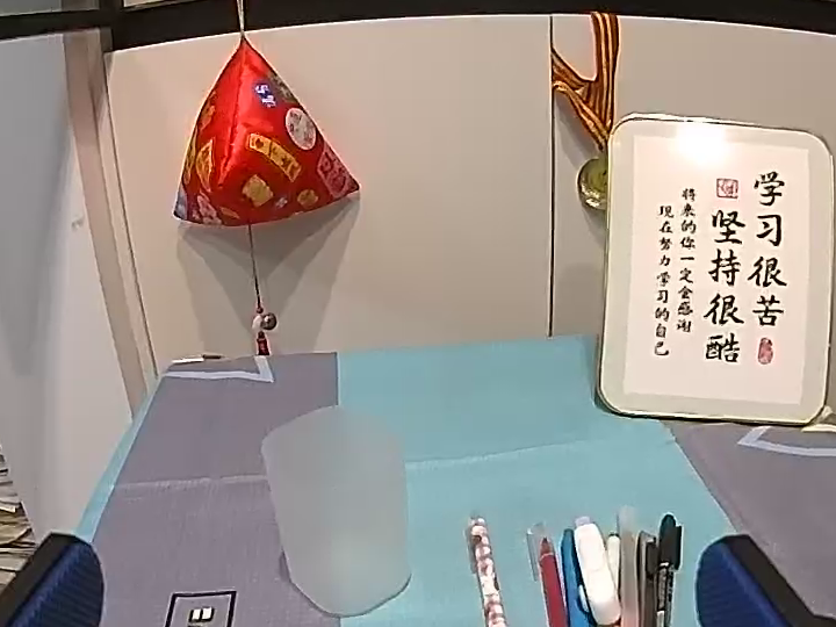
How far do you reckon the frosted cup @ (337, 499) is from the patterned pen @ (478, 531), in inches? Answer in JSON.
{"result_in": 4.9}
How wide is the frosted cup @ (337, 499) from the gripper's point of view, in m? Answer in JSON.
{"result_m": 0.068}
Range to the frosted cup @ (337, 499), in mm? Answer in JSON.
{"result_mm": 337}
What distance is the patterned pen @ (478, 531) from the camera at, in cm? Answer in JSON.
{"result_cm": 42.4}
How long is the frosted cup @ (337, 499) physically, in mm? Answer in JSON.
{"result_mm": 114}
